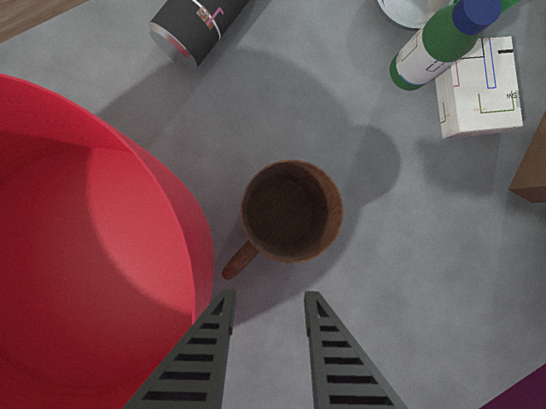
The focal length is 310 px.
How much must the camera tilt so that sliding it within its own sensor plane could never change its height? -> 5°
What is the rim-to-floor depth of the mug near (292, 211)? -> 9.0 cm
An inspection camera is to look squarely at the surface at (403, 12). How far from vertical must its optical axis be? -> 0°
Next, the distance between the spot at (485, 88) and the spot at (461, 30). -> 10.0 cm
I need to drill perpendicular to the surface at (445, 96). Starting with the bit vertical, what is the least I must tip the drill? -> 90°
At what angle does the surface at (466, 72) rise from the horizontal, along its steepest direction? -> 0°
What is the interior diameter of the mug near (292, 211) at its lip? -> 7.3 cm
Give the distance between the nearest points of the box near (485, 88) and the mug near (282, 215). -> 15.8 cm
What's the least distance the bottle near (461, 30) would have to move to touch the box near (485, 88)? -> 0.6 cm
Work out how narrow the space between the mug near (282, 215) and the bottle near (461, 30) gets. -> 14.9 cm
